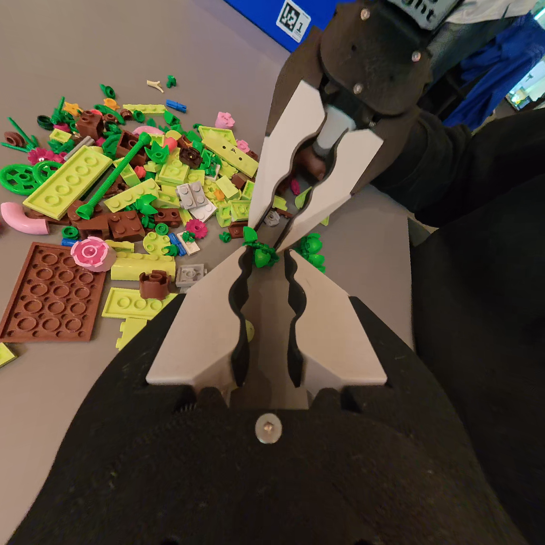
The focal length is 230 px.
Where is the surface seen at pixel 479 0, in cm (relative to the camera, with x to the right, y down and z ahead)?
(94.7, -124.3, 104.6)

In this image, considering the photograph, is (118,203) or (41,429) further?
(118,203)

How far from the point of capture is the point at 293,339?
0.261 feet

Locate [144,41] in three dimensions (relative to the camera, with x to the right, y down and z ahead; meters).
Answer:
(-0.118, -0.212, 0.210)

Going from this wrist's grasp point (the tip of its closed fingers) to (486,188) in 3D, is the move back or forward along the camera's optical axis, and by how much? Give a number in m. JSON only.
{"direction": "forward", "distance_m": 0.138}

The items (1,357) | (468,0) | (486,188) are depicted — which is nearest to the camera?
(1,357)

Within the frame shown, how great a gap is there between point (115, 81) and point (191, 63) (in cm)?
9.1

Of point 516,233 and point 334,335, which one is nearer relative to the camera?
point 334,335

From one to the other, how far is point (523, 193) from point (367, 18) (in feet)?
0.743

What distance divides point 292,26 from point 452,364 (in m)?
0.468

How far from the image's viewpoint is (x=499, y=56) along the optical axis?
1.347 metres

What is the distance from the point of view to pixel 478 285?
222mm

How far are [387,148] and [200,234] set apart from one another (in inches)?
5.49

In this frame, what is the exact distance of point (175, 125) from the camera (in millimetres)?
180

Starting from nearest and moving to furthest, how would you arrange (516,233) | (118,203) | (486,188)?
(118,203), (516,233), (486,188)

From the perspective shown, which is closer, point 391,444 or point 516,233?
point 391,444

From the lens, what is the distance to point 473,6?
1056mm

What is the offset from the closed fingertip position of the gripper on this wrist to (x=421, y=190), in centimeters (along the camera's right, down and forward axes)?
(21.0, -10.1, 16.9)

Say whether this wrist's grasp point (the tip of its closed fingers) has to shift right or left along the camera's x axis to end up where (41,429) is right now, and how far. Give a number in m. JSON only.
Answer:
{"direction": "left", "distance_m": 0.097}

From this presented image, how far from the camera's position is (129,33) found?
20.4 centimetres

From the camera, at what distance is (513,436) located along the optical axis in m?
0.156

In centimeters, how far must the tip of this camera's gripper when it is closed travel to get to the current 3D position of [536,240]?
23.7

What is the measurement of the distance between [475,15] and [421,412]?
1832 mm

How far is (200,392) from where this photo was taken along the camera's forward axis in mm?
63

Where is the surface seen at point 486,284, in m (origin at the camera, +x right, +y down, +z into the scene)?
(0.203, 0.011, 0.217)

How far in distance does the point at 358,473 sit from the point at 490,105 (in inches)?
86.69

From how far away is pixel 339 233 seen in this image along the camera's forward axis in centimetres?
24.7
